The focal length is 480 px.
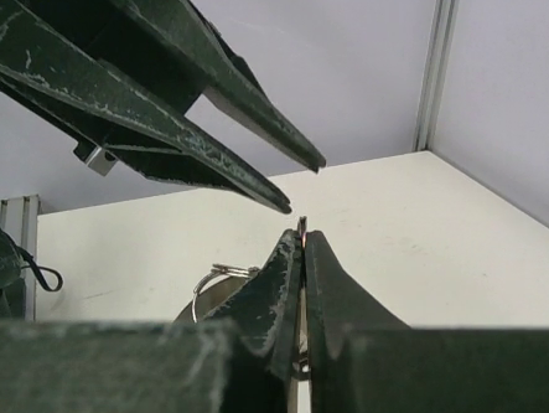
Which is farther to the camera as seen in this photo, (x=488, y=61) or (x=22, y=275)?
(x=488, y=61)

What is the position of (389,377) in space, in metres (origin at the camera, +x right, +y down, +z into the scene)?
(0.008, 0.011, 0.032)

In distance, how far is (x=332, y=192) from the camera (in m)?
0.794

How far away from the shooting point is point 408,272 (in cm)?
61.5

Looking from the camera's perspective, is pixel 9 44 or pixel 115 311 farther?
pixel 115 311

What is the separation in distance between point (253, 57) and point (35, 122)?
1.121 ft

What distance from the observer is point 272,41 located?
2.573ft

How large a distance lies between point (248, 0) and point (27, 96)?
2.095 ft

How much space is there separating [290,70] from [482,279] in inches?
18.15

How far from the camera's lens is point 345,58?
0.850 m

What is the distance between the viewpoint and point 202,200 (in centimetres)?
77.1

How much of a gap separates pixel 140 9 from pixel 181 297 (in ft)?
1.541

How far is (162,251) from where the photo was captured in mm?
655

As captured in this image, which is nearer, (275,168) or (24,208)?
(24,208)

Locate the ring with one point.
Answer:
(215, 277)

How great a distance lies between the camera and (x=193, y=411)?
32 mm

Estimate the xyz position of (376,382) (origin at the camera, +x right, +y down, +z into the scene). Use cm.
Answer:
(0.7, 1.2, 3.2)

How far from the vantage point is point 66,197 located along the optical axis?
0.791 meters
